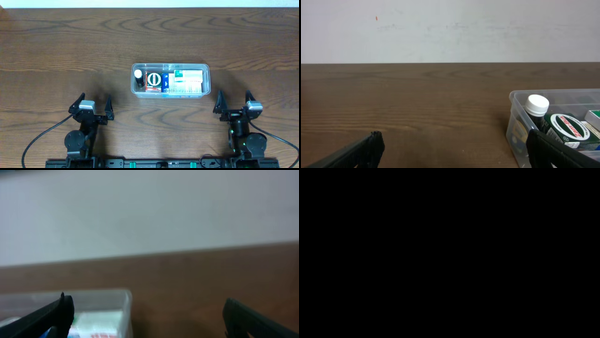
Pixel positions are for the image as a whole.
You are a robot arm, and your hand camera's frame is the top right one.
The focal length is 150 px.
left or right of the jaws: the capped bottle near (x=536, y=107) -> right
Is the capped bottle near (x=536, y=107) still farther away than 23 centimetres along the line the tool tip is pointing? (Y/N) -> N
